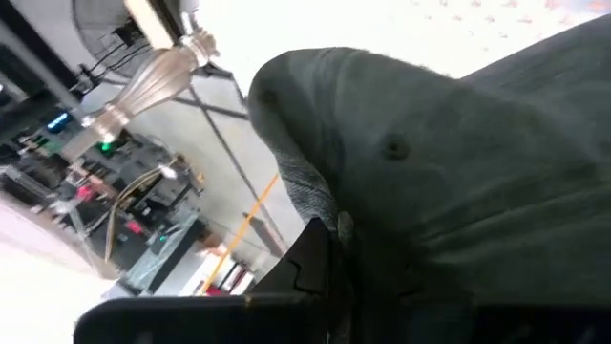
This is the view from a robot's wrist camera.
Say the depth of the spot at pixel (187, 277). (in feet) Answer in JSON.
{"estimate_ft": 19.6}
which one closer to camera, the spot at pixel (398, 33) or the spot at pixel (188, 141)? Answer in JSON.
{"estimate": "spot at pixel (398, 33)"}
How far from the camera would you say the spot at pixel (280, 229) is (feet)? Answer in JSON.
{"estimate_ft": 13.4}
Need the camera-distance difference: the spot at pixel (216, 205) minus the spot at pixel (28, 70). (in feet) Answer in JSON.
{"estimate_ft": 13.8}
Distance of the spot at pixel (425, 280) from the lens (feet)? Answer in JSON.
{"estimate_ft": 0.2}
